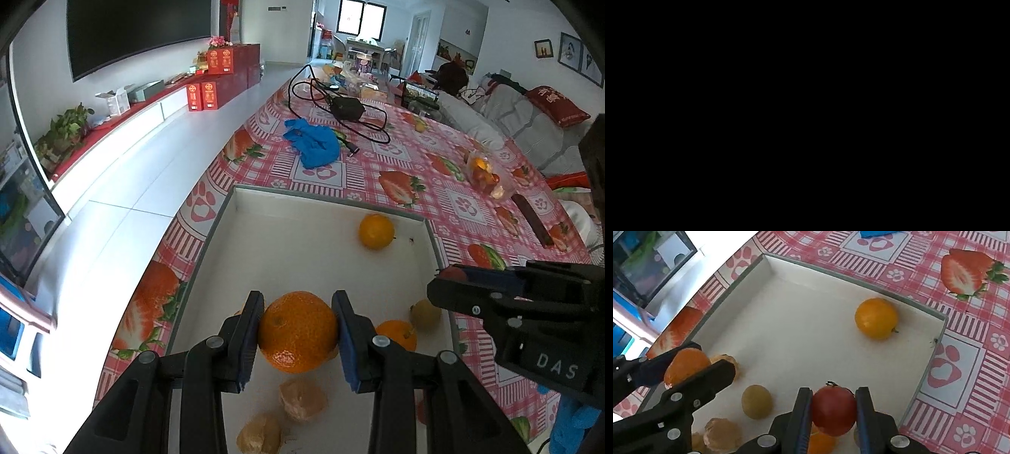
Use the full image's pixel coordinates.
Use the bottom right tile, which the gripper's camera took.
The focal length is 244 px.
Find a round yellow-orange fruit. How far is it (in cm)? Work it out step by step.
Location: (876, 317)
Edges: (855, 311), (897, 326)
Span in pixels = sqrt((897 - 855)^2 + (326 - 311)^2) = 45 px
Real span: about 3.7 cm
Distance = focal length * real span / span in pixels = 244 * 3.7 / 45 = 20.1 cm
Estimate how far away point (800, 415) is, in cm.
9.1
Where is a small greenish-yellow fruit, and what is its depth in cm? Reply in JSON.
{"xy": [757, 401], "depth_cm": 17.9}
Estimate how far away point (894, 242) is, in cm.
28.3
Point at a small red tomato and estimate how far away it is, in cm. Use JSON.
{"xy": [834, 410], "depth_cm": 10.4}
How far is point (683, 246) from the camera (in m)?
1.228
